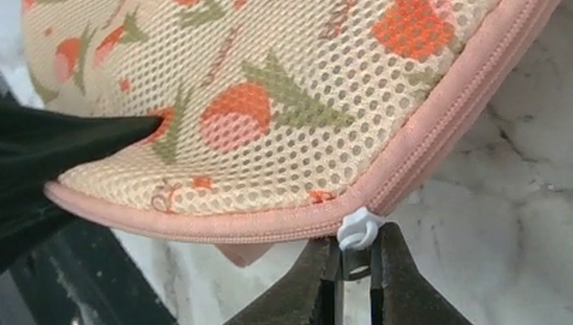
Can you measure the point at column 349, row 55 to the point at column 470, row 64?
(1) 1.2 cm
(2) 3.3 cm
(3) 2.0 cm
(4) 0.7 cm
(2)
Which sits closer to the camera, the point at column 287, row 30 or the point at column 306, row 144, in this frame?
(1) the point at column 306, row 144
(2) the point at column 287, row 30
(1)
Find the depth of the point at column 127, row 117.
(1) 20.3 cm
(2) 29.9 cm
(1)
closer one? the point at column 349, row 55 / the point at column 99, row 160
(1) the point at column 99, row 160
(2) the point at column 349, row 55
(2)
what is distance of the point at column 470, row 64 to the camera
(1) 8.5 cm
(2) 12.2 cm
(2)
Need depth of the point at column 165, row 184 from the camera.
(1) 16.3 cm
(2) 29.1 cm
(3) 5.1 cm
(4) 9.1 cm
(1)
